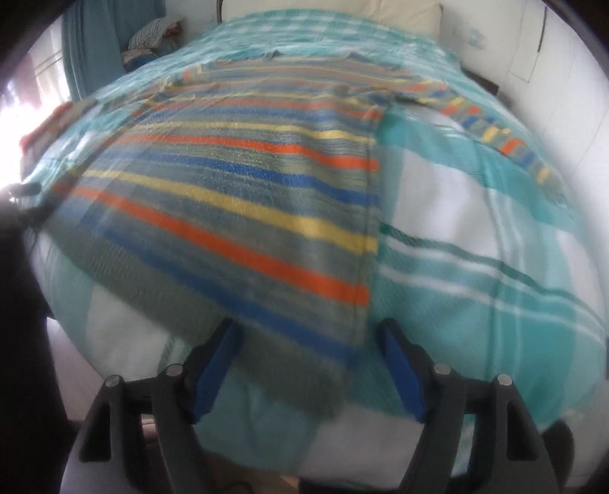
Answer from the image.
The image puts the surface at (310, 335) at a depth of 0.096 m.
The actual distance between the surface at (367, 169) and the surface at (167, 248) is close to 0.129 m.
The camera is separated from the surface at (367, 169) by 0.137 m.
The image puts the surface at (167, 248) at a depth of 0.112 m.
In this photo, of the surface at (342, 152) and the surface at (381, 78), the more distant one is the surface at (381, 78).
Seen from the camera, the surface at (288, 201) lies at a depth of 0.125 m.
